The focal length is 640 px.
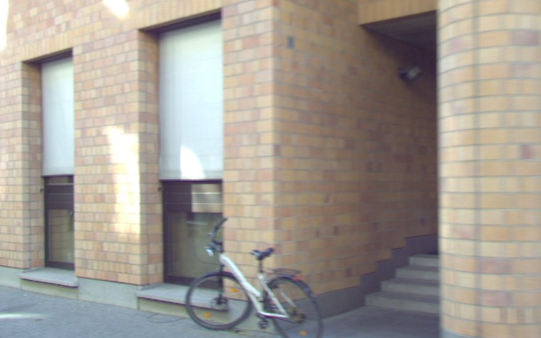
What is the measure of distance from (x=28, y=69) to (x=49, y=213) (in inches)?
87.0

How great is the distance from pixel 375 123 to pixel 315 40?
4.88ft

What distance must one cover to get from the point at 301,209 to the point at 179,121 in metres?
2.06

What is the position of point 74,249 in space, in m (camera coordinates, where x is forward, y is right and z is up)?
(9.86, -2.95, -1.19)

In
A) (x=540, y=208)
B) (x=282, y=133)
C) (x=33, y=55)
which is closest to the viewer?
(x=540, y=208)

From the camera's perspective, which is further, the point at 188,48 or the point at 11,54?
the point at 11,54

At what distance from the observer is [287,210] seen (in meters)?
6.76

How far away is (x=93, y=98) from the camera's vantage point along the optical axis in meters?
8.73

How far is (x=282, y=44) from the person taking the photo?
22.2 ft

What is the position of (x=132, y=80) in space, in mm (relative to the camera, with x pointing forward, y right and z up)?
(8148, -1712, 1067)

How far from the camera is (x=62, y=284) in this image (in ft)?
29.6

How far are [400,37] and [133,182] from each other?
3.96 meters

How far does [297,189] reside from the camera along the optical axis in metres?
6.89

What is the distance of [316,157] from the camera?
717 centimetres

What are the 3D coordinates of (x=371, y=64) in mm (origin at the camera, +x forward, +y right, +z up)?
(8122, 1291, 1284)

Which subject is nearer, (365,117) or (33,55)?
(365,117)

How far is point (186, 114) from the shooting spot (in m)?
7.96

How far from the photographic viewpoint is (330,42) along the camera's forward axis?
7.41m

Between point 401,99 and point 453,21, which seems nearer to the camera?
point 453,21

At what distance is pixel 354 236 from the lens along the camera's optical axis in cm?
765

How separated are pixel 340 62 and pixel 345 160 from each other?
1121 millimetres

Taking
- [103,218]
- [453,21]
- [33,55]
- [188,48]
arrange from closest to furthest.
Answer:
1. [453,21]
2. [188,48]
3. [103,218]
4. [33,55]

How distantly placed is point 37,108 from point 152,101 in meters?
2.96
